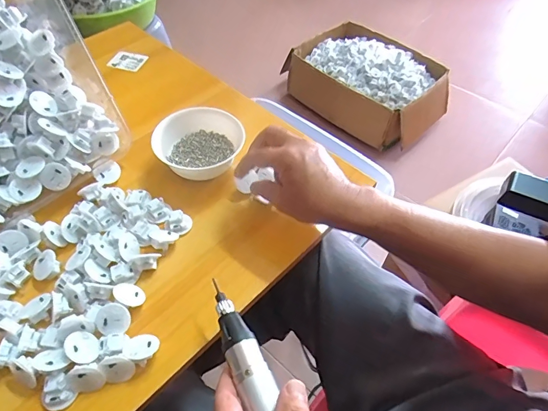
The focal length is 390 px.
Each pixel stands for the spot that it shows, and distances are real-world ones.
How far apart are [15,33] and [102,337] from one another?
0.357 m

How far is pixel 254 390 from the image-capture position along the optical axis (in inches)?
12.64

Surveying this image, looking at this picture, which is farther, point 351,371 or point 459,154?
point 459,154

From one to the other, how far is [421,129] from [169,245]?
0.999m

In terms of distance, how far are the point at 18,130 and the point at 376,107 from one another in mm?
894

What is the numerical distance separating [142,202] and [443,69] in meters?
1.033

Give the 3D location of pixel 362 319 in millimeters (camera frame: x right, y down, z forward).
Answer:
(106, 137, 478)

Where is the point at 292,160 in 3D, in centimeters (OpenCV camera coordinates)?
(1.9, -4.5, 39.9)

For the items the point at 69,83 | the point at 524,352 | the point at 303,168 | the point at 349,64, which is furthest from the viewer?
the point at 349,64

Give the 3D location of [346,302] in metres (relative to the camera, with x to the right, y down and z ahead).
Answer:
(0.089, 0.119, 0.485)

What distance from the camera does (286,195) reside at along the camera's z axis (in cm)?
41.6

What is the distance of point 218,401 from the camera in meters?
0.310

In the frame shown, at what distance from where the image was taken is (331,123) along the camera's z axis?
1.243 m

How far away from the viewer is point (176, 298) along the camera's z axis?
425 mm

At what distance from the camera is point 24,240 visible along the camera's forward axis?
1.445 feet

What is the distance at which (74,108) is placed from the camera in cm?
48.1

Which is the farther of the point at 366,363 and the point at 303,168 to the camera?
the point at 366,363

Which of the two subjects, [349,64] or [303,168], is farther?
[349,64]

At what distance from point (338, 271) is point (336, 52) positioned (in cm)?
90.4

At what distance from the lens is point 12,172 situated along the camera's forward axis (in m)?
0.452

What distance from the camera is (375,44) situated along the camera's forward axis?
47.18 inches

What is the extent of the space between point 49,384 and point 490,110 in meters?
1.333

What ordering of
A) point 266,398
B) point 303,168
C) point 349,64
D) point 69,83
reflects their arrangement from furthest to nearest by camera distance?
point 349,64
point 69,83
point 303,168
point 266,398
